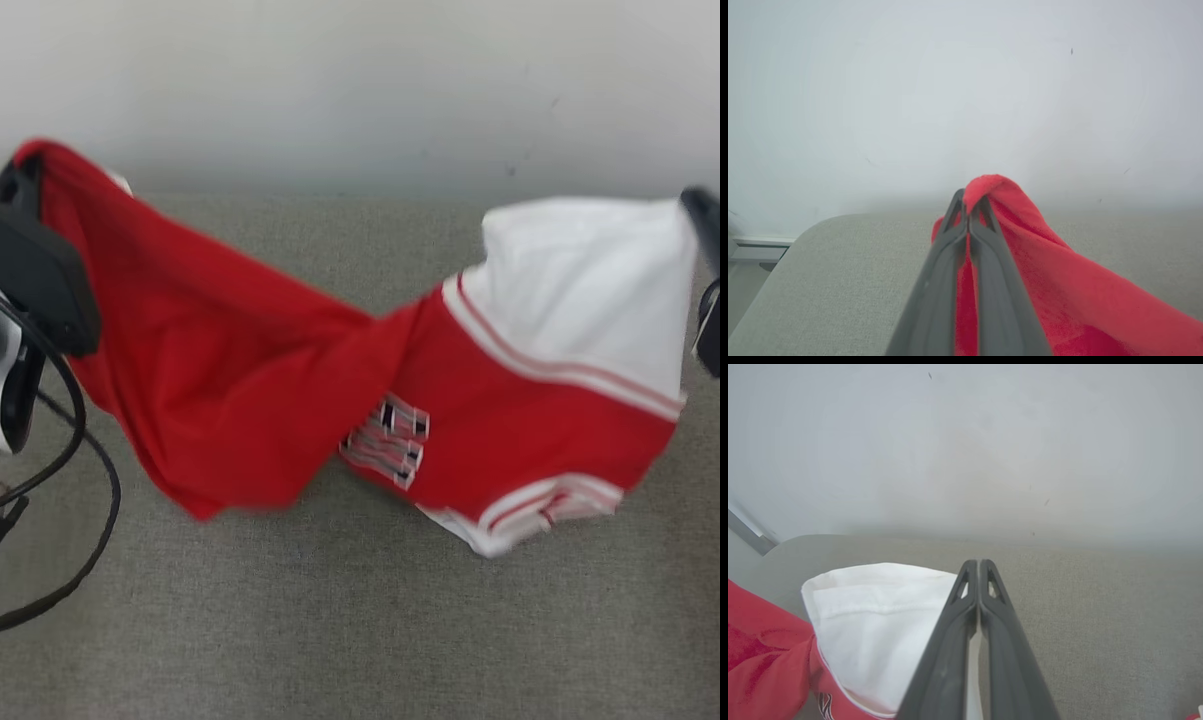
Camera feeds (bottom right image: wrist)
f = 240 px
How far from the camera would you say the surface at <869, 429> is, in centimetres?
The camera is 49.1 centimetres from the surface at <869, 429>.
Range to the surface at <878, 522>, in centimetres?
Around 69.8 centimetres.
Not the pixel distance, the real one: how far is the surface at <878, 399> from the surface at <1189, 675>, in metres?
Close to 0.600 metres.
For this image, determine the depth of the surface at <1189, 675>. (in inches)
9.0 inches, roughly.
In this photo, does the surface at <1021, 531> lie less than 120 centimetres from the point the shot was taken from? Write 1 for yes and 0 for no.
1
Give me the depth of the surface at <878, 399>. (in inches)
Roughly 17.4 inches.
